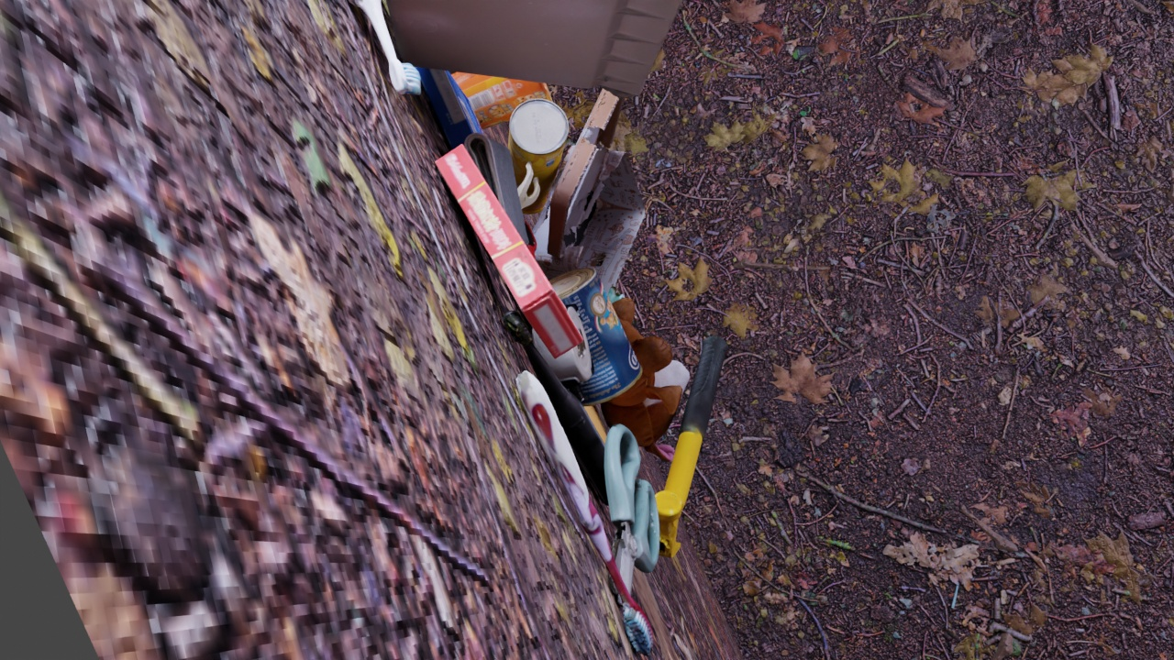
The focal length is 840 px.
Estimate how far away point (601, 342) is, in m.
0.75
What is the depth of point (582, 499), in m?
0.49
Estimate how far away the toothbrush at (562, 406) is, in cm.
60.8
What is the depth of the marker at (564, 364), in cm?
73.4
